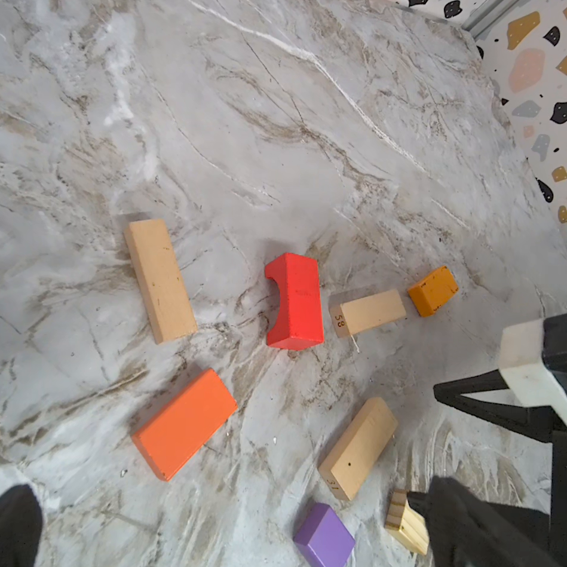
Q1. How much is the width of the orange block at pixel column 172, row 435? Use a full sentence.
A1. The breadth of the orange block at pixel column 172, row 435 is about 3.1 centimetres.

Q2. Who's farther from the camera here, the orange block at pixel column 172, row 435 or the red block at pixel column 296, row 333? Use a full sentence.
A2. Of the orange block at pixel column 172, row 435 and the red block at pixel column 296, row 333, the more distant from the viewpoint is the red block.

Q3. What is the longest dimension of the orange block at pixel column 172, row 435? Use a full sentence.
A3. End to end, the orange block at pixel column 172, row 435 spans about 6.1 centimetres.

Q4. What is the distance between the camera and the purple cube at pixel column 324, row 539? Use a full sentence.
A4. The depth of the purple cube at pixel column 324, row 539 is 25.8 centimetres.

